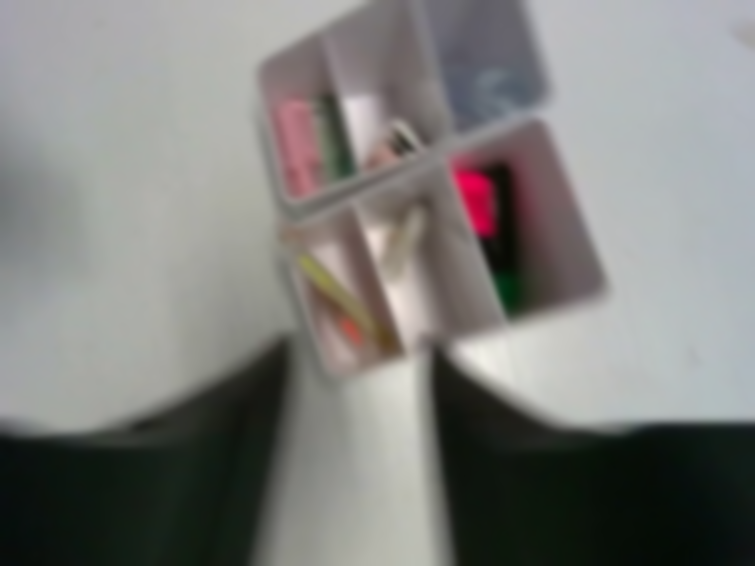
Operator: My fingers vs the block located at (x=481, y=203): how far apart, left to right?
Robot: 6.6 centimeters right
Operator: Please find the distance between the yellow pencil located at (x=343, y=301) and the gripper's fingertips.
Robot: around 14.6 centimeters
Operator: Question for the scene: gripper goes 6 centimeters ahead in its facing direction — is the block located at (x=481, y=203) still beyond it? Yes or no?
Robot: yes
